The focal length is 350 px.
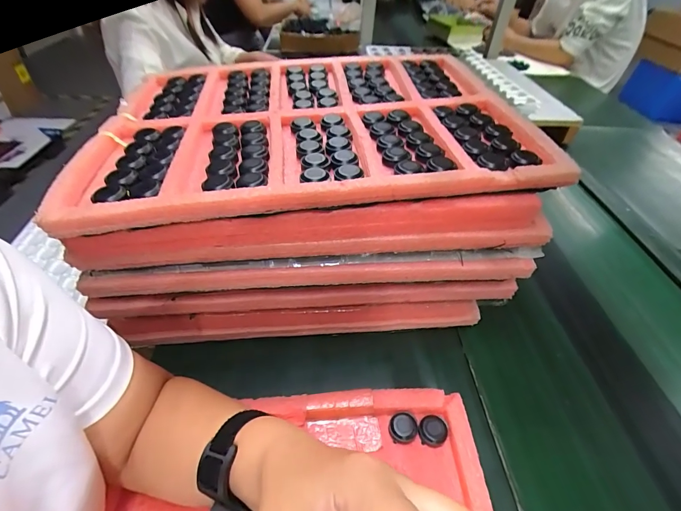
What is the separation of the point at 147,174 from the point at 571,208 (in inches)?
29.53

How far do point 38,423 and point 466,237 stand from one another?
374 millimetres

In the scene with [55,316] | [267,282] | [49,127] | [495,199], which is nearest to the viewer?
[55,316]

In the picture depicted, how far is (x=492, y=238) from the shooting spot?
365 mm

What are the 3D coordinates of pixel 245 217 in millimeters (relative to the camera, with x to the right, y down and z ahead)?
(-89, -35, 326)

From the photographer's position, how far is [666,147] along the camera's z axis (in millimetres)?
885

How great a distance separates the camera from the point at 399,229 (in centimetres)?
35.5

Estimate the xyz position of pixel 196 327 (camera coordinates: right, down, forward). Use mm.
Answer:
(-185, 94, 453)

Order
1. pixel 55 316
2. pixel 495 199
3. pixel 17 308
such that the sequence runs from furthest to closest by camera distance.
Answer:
pixel 495 199 > pixel 55 316 > pixel 17 308

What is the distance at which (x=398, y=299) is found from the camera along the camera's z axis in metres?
0.419

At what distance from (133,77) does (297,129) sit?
538 millimetres

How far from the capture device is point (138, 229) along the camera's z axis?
317 millimetres

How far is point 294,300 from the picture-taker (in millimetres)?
410

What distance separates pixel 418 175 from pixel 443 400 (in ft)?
0.796

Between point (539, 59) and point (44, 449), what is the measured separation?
1.654 m

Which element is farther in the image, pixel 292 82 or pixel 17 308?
pixel 292 82

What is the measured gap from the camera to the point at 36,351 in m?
0.218

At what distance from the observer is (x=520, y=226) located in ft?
1.192

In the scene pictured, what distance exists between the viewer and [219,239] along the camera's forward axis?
0.345 m

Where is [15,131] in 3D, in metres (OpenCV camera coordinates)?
(-1.808, -0.691, 1.953)

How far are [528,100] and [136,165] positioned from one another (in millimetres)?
806

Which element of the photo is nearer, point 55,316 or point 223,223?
point 55,316

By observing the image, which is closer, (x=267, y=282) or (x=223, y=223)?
(x=223, y=223)
